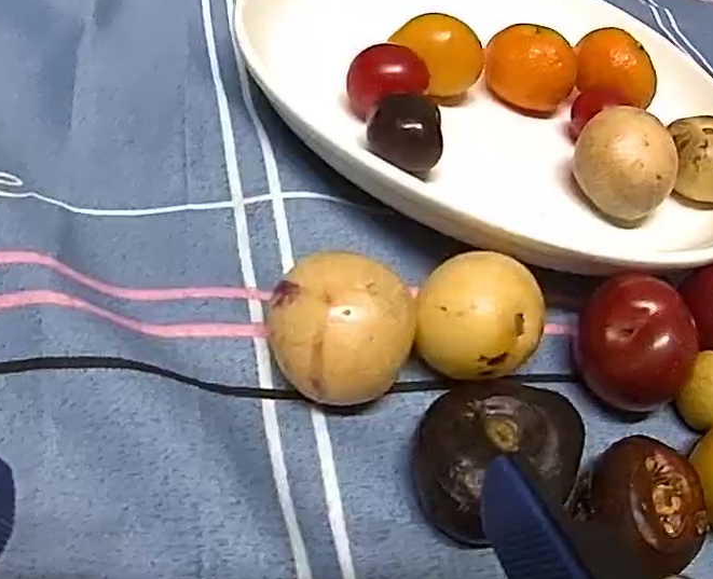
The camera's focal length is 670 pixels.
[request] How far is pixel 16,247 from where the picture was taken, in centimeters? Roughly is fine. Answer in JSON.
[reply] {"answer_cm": 18}
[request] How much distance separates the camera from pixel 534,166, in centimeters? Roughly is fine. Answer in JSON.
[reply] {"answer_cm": 27}
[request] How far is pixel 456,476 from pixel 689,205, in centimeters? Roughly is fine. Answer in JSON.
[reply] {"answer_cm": 19}
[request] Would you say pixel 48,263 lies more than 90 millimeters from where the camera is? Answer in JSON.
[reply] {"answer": true}
